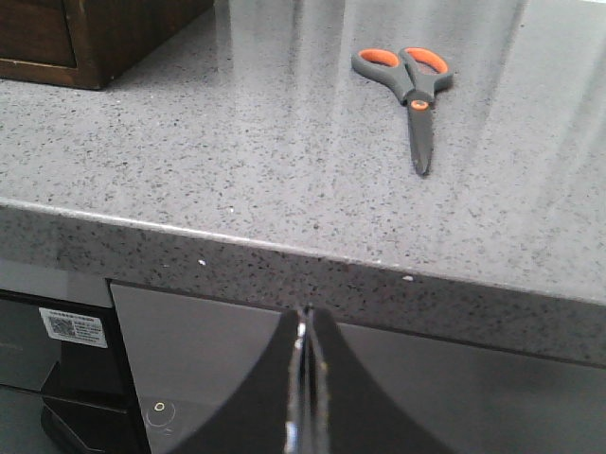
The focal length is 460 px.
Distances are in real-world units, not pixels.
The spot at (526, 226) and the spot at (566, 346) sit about 6 centimetres from each other.
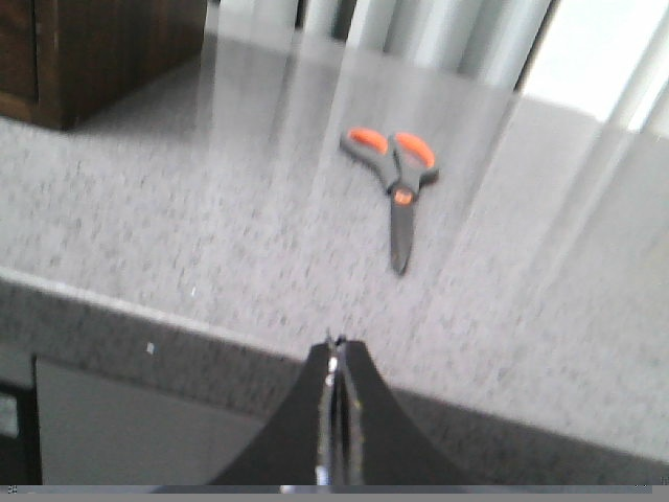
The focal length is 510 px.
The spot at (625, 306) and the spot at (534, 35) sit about 52 centimetres from each other.
